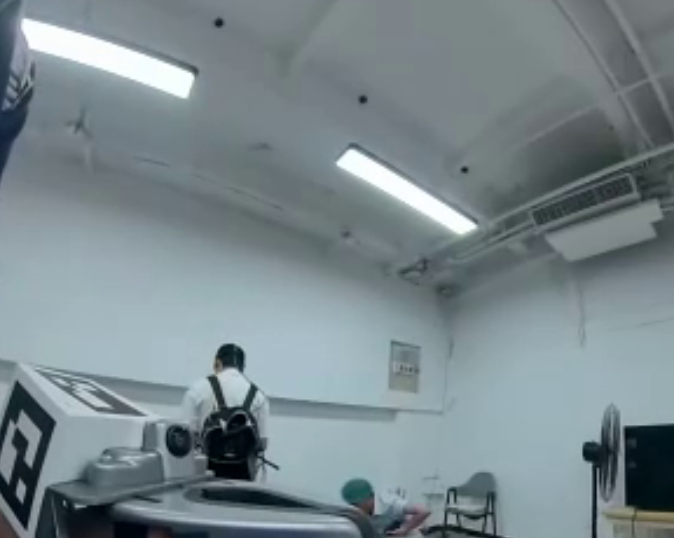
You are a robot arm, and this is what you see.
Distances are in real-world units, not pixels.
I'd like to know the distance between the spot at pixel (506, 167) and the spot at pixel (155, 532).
Approx. 3.35 metres.

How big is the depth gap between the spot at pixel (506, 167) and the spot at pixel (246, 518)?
Approx. 2.80 metres.

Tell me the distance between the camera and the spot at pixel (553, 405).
Approx. 2.68 metres.

